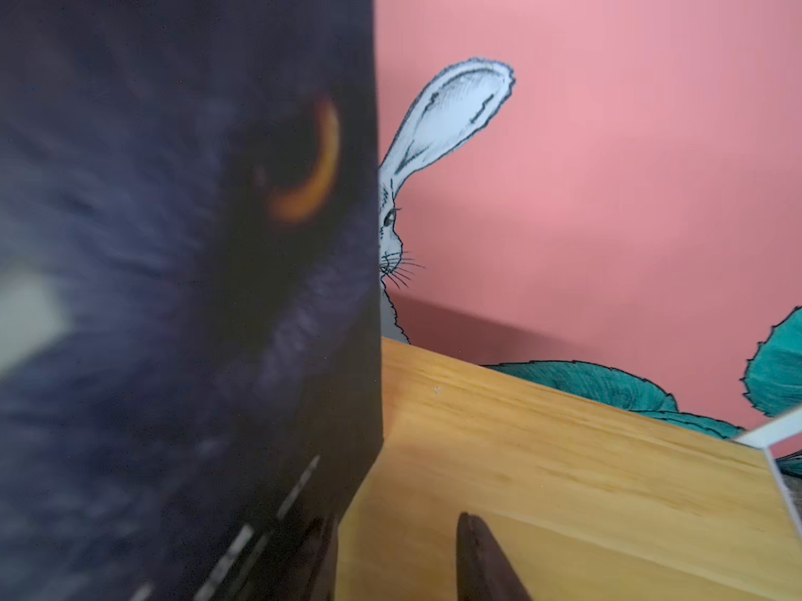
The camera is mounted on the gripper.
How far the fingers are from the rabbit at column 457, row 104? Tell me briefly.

Distance is 24.3 cm.

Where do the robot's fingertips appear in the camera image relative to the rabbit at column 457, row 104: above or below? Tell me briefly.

The robot's fingertips appear below the rabbit at column 457, row 104 in the camera image.

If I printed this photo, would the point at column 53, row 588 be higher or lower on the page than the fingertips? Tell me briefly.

In the photo, the point at column 53, row 588 appears lower than the fingertips.

